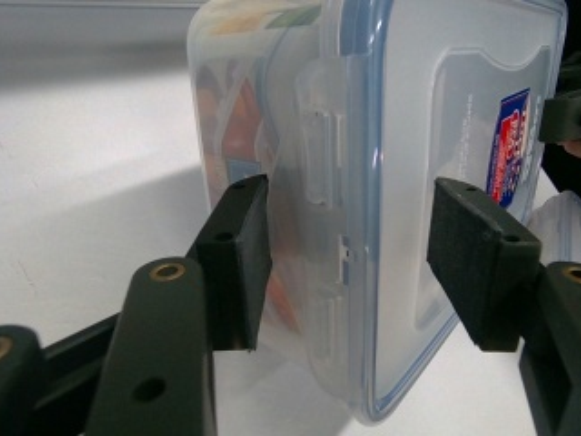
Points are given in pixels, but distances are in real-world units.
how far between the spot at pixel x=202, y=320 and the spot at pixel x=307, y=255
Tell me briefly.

It's about 5.7 centimetres.

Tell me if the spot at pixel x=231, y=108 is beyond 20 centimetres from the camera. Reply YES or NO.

NO

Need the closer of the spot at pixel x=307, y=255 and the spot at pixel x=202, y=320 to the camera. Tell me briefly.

That would be the spot at pixel x=202, y=320.

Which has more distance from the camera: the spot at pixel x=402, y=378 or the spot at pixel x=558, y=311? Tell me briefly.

The spot at pixel x=402, y=378 is deeper.

